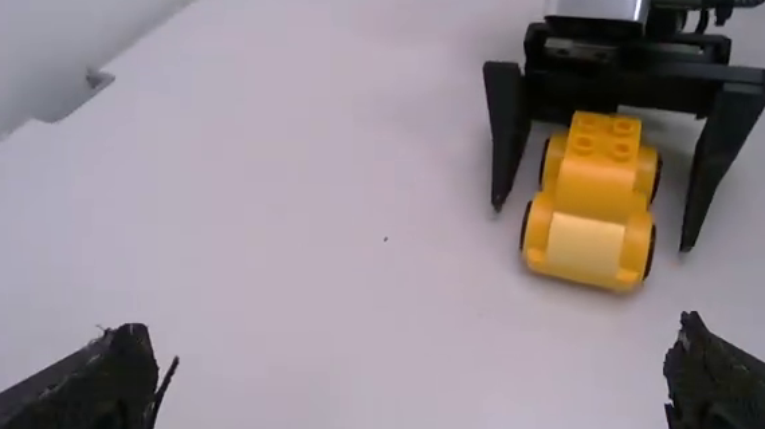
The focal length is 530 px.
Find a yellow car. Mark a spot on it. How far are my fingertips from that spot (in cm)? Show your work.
Where the fingertips would meet: pixel (408, 356), depth: about 9.5 cm
Yellow car: pixel (589, 203), depth: about 23.7 cm
Forward = object depth - fingertip depth = 23.7 - 9.5 = 14.2 cm
Right of the fingertips: about 8.3 cm
Down from the fingertips: about -1.8 cm
Distance = sqrt(forward^2 + right^2 + down^2) = sqrt(14.2^2 + 8.3^2 + (-1.8)^2) = 16.5 cm
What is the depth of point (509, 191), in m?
0.287
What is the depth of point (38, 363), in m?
0.264
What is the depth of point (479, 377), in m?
0.231
